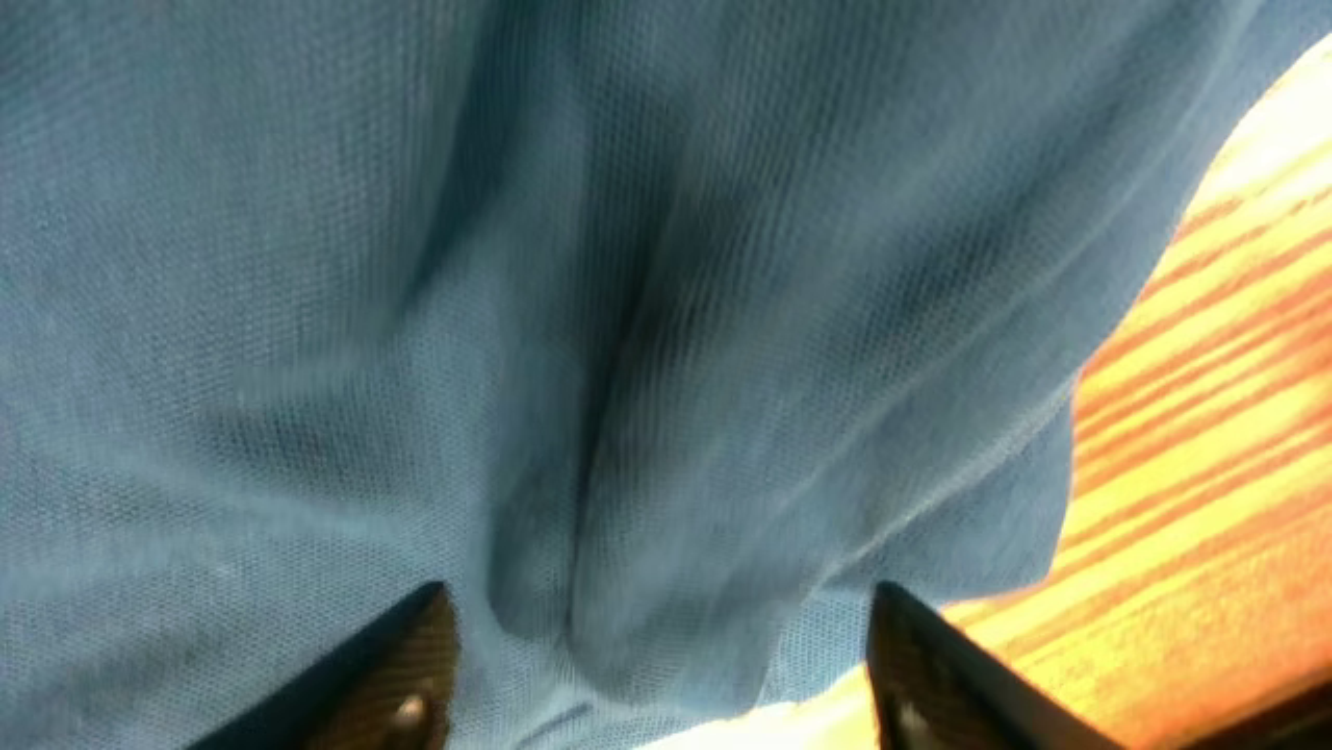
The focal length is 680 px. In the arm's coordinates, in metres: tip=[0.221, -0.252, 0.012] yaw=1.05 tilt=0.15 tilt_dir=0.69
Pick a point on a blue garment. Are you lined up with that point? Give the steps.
Blue garment: pixel (579, 309)
Where the gripper would land: (653, 570)
Error right in the picture ≈ -0.009 m
Error up in the picture ≈ 0.038 m
Picture right, in the arm's axes = (cos(yaw), sin(yaw)) = (cos(1.05), sin(1.05)) = (0.498, 0.867)
Picture up, in the arm's axes = (-sin(yaw), cos(yaw)) = (-0.867, 0.498)
Move = error right · picture right + error up · picture up = -0.009 · (0.498, 0.867) + 0.038 · (-0.867, 0.498) = (-0.037, 0.011) m
Target = tip + move = (0.221, -0.252) + (-0.037, 0.011) = (0.184, -0.241) m
Distance to move = √((-0.037)² + 0.011²) = 0.039 m
Lined up (within 0.02 m)? 0.039 ≥ 0.02, so no
